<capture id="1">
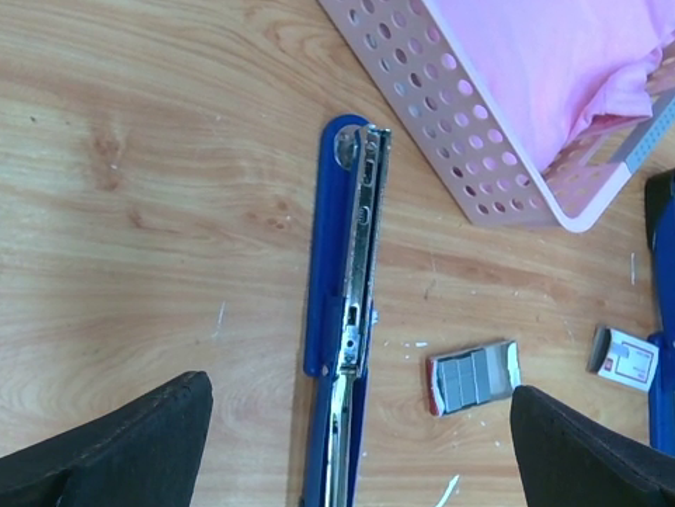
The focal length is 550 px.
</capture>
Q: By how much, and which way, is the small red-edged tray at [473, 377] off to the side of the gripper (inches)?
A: right: 2.9
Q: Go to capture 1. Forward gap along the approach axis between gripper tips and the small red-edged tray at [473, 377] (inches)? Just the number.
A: 5.2
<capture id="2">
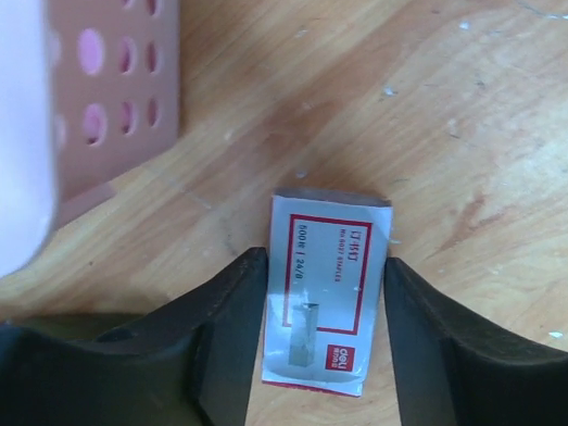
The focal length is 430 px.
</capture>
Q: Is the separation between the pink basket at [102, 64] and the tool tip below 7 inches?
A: yes
